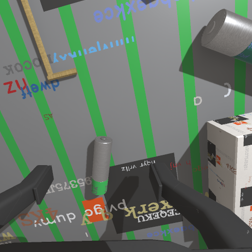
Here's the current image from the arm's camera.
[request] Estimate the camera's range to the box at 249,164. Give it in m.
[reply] roughly 0.113 m
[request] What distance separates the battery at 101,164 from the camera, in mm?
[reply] roughly 126 mm
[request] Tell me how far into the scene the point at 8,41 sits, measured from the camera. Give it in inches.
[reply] roughly 4.1 in
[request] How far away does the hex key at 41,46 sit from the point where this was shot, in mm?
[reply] roughly 104 mm
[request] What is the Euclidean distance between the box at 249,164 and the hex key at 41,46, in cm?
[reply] roughly 16.2 cm
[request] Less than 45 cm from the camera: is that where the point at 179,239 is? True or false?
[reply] true
